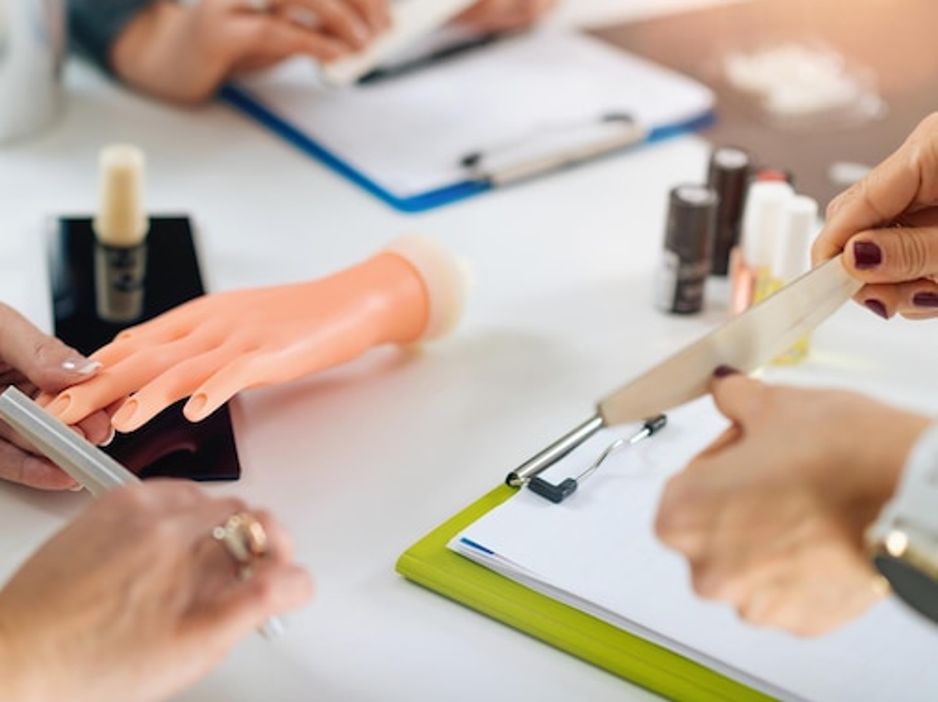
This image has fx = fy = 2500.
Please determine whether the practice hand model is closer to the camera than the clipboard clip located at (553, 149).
yes
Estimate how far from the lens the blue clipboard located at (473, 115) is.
about 1.46m
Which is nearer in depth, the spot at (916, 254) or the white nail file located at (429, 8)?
the spot at (916, 254)
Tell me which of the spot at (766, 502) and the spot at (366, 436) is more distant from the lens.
the spot at (366, 436)
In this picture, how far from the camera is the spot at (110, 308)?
about 1.25m
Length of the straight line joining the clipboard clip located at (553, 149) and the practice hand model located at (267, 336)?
about 0.31m
